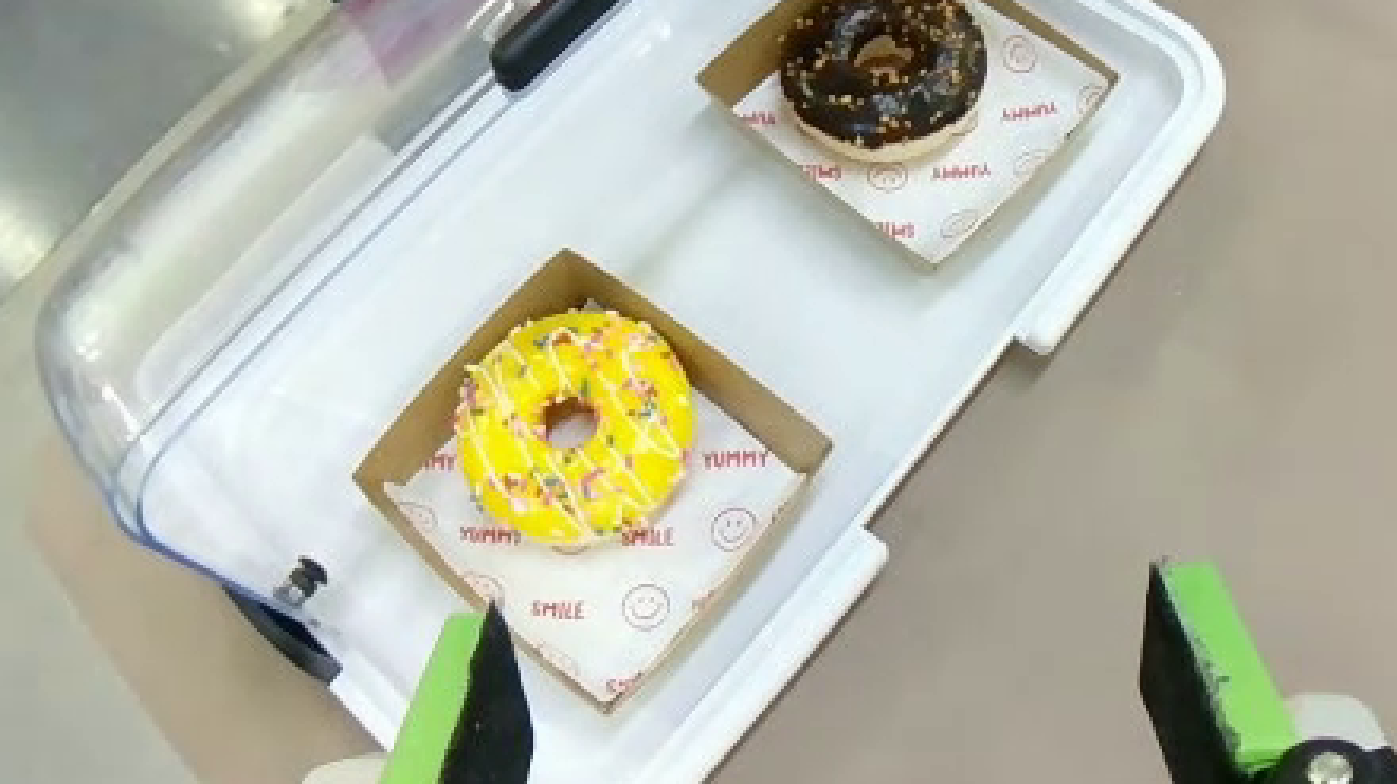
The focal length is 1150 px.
<question>Set the gripper width for the yellow-iced donut at pixel <563, 369>: how wide is it, in meters?</question>
<answer>About 0.092 meters</answer>
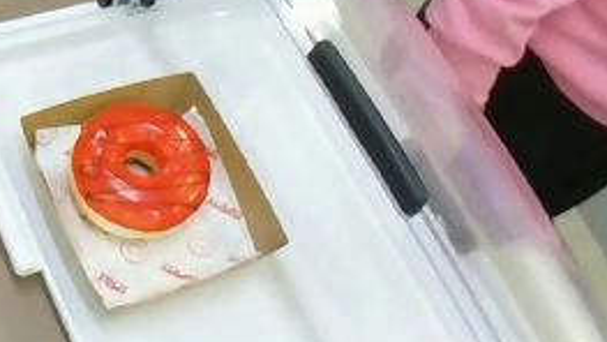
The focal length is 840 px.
<question>Set the gripper width for the red-glazed donut: how wide is it, in meters?</question>
<answer>About 0.086 meters</answer>
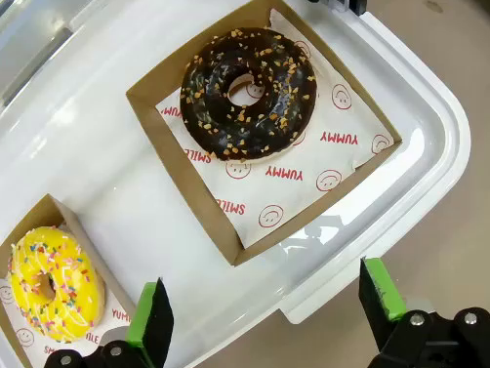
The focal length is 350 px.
<question>Set the gripper width for the brown cardboard tray at pixel <164, 79>: how wide is it, in meters?</question>
<answer>About 0.135 meters</answer>
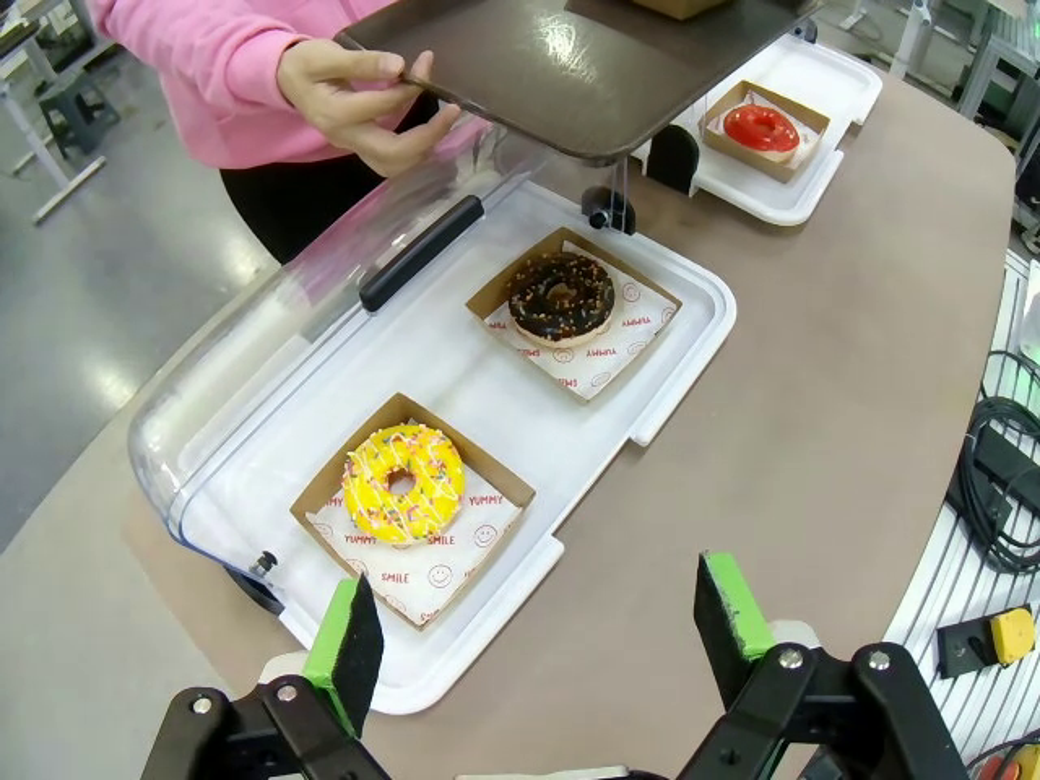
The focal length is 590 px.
<question>Set the gripper width for the yellow donut at pixel <420, 454>: how wide is it, in meters?</question>
<answer>About 0.090 meters</answer>
